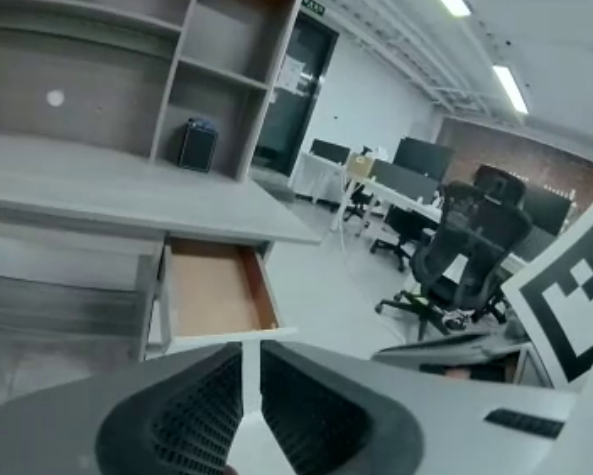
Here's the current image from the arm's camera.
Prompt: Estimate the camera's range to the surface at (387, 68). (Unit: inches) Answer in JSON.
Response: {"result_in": 152.1}

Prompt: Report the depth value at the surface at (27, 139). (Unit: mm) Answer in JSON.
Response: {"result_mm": 388}

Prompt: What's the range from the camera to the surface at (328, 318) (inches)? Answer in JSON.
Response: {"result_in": 60.8}

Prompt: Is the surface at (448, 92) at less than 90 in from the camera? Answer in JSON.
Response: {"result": false}

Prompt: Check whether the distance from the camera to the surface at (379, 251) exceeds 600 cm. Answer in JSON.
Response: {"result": false}

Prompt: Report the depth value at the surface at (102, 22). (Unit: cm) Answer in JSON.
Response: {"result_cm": 39.0}

